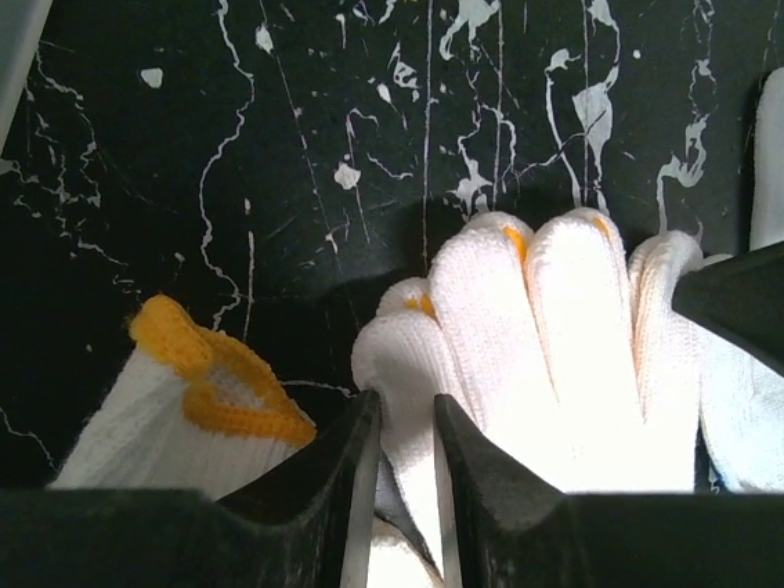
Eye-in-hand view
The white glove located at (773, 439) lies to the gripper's right.
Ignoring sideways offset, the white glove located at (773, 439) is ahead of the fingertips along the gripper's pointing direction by 29 millimetres.
